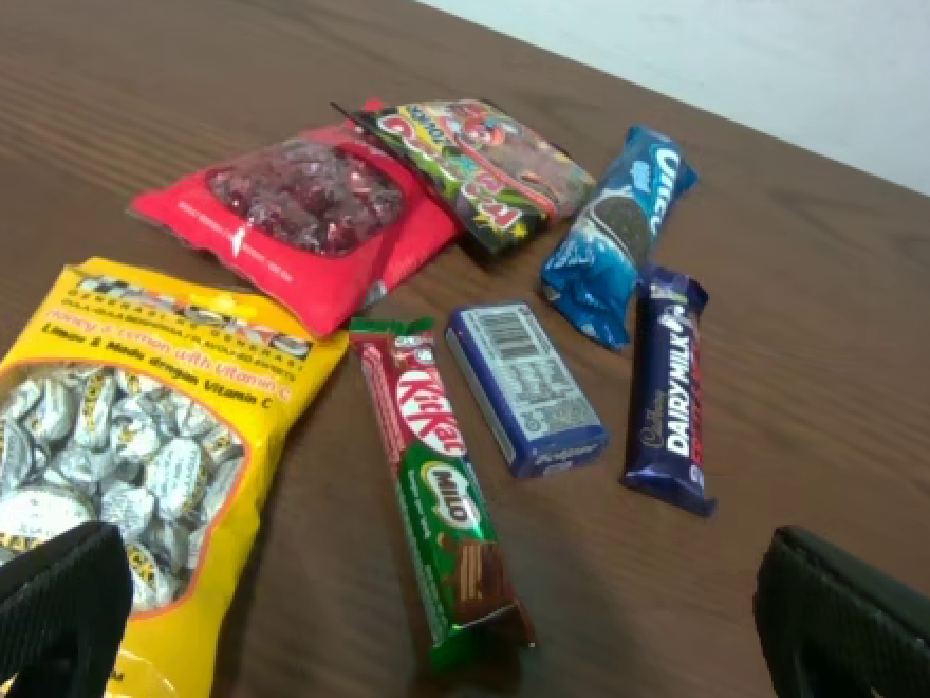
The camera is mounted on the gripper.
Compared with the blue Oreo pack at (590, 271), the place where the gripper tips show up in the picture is lower.
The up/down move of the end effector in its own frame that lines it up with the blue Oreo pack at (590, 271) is 4.9 cm down.
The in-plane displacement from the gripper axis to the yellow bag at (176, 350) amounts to 9.2 cm to the left and 4.5 cm down.
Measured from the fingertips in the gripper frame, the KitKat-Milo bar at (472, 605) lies 1.1 cm to the right, 10.3 cm down and 8.2 cm forward.
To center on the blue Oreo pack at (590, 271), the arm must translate right.
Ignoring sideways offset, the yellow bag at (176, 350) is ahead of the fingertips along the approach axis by 14.3 cm.
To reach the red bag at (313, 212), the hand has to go left.
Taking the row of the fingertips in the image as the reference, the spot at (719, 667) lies below it.
